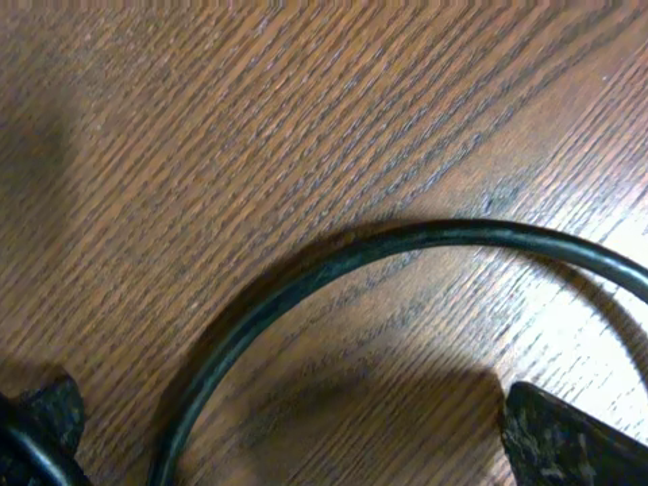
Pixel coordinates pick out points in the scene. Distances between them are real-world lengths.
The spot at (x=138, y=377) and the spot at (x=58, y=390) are 0.6 inches apart.
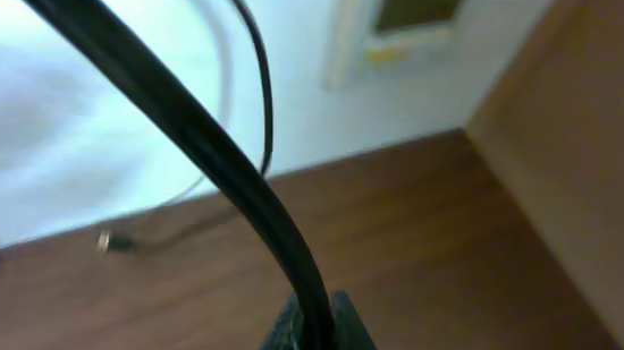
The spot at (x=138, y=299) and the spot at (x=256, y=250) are 4.6 inches apart.
